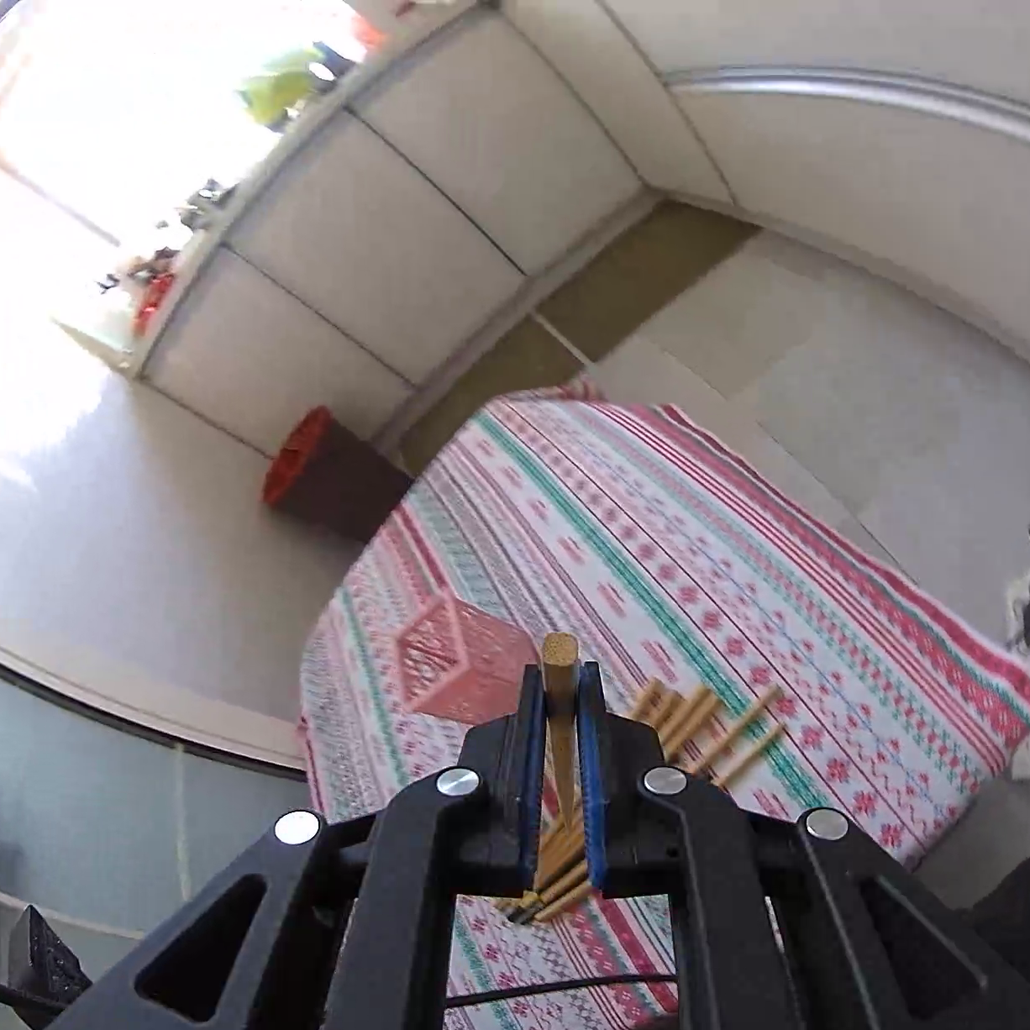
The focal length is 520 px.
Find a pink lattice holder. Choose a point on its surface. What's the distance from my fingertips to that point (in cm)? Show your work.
Where the fingertips would meet: at (566, 697), depth ≈ 12.9 cm
Pink lattice holder: at (460, 658), depth ≈ 35.5 cm
Forward = object depth - fingertip depth = 35.5 - 12.9 = 22.6 cm
Right of the fingertips ≈ -7.2 cm
Down from the fingertips ≈ 3.6 cm
Distance = √(forward² + right² + down²) = √(22.6² + (-7.2)² + 3.6²) = 24.0 cm
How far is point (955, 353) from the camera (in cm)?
54.2
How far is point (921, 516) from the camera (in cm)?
51.5
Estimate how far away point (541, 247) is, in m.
1.119
